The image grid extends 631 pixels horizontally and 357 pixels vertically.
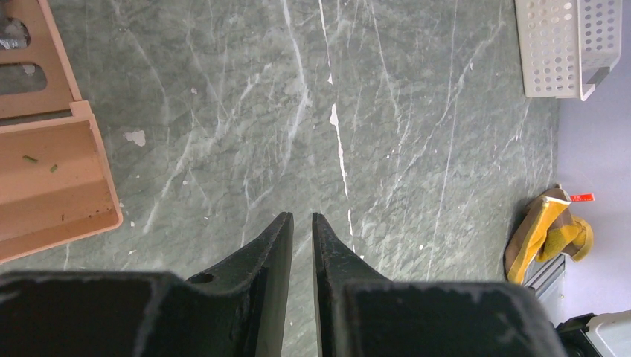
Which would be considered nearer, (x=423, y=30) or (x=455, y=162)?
(x=423, y=30)

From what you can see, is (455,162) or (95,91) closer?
(95,91)

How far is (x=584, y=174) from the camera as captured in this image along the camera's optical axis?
0.70 m

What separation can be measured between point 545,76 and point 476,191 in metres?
0.23

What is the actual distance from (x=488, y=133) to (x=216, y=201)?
1.439ft

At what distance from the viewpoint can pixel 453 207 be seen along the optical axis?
471 mm

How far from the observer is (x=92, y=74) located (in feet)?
0.67

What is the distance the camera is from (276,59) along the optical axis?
0.28 metres

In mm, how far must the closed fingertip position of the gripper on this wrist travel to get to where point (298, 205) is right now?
162

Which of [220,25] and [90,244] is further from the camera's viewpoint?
[220,25]

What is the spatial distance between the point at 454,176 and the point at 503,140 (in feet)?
0.49

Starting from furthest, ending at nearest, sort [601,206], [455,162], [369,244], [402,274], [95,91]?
[601,206] → [455,162] → [402,274] → [369,244] → [95,91]

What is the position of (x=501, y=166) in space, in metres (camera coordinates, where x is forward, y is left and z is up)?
(0.543, -0.319, 0.024)

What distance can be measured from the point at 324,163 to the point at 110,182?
0.20m

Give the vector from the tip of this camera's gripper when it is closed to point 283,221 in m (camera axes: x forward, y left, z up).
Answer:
(-0.020, 0.007, 0.001)

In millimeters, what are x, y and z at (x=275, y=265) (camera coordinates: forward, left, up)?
(94, 11, -25)

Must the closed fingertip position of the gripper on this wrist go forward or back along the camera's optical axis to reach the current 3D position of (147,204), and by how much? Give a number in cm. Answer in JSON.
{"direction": "forward", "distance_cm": 8.5}

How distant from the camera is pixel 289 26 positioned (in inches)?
11.12

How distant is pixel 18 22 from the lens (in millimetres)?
181

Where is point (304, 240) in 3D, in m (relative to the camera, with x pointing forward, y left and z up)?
(0.323, 0.010, -0.060)

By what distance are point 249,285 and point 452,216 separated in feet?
1.50

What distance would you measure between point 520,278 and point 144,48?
2.304ft

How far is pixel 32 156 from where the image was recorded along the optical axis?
191 mm

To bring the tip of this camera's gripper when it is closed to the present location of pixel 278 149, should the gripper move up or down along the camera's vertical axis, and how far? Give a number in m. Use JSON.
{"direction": "up", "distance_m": 0.046}

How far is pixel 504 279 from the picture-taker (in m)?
0.60

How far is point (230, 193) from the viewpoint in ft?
0.89

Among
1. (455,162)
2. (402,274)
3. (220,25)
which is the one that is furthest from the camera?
(455,162)
